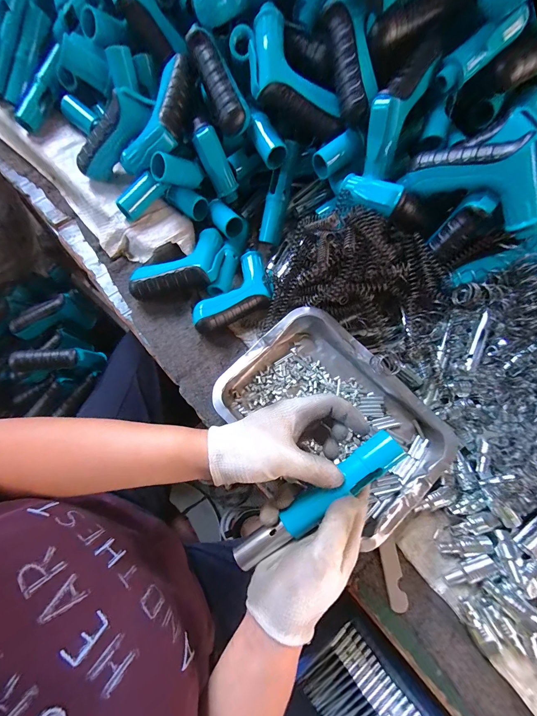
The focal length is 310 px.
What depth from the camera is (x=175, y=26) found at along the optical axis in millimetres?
446

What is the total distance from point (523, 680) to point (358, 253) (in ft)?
1.600

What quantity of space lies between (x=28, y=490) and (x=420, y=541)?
1.352 feet

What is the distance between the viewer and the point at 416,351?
0.407 m

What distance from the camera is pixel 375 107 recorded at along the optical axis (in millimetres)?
355

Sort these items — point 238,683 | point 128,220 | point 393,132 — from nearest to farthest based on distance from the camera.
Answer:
point 238,683 < point 393,132 < point 128,220

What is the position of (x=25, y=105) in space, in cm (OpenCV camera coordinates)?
(-34.0, -34.4, 44.4)

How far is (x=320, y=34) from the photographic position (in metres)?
0.378

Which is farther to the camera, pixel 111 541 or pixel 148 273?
pixel 148 273

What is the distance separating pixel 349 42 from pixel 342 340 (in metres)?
0.303

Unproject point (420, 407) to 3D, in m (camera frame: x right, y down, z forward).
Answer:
(0.177, 0.063, 0.375)

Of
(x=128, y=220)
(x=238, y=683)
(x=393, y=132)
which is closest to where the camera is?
(x=238, y=683)

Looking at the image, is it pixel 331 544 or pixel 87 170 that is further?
pixel 87 170

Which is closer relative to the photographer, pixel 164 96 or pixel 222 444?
pixel 222 444

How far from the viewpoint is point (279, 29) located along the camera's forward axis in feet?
1.214

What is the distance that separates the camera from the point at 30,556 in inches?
7.47

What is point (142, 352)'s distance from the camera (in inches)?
20.02

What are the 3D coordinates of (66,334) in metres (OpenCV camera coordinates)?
(-0.384, -0.037, 0.562)

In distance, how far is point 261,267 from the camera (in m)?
0.445

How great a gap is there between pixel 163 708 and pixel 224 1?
651 mm

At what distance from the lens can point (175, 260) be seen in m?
0.414

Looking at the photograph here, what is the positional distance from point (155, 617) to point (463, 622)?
318mm

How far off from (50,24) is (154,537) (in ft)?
2.266
